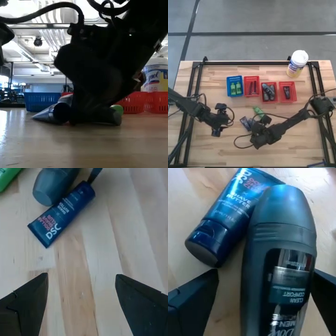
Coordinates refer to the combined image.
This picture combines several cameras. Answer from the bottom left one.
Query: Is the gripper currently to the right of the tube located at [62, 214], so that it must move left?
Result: Yes
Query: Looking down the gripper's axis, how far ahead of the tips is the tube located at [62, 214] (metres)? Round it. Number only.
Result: 0.12
